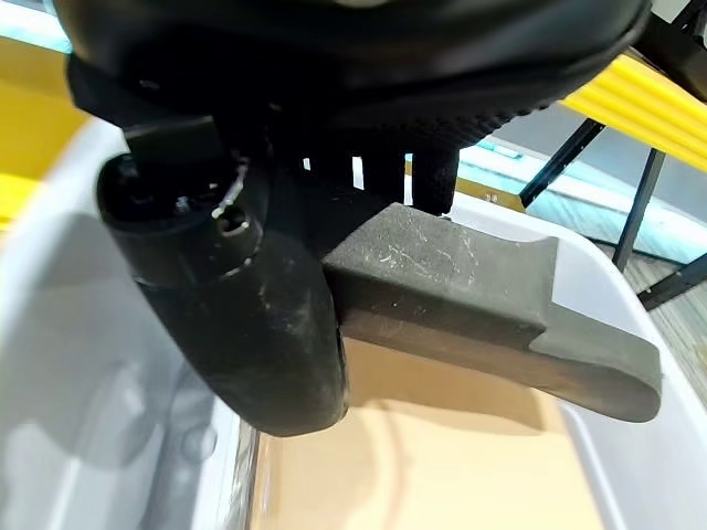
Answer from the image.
Q: Where along the depth axis is the spot at 326,295, counting from the camera?
A. 2.8 in
B. 1.4 in
C. 0.7 in
D. 5.4 in
A: A
Q: Who's closer to the camera, the spot at 536,330 or the spot at 234,305?
A. the spot at 234,305
B. the spot at 536,330
A: A
Q: What distance is the spot at 191,328 from the camera at?
A. 1.3 in
B. 2.5 in
A: B
Q: Camera-to-spot at 538,350 range?
A. 3.5 in
B. 2.0 in
C. 1.1 in
D. 0.7 in
A: A
